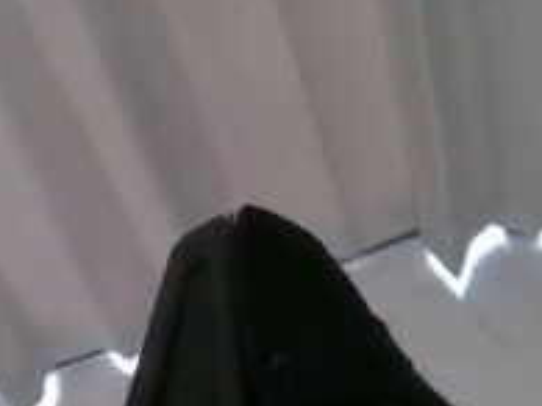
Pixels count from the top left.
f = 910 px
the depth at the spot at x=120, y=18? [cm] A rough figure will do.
~108 centimeters.
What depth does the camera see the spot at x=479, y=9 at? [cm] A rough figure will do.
~126 centimeters.
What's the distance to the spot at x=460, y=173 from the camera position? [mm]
~1399 millimeters.
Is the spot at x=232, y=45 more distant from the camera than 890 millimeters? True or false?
True.
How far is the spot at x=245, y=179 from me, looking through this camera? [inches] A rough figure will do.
~53 inches.
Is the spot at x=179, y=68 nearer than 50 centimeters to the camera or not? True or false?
False.
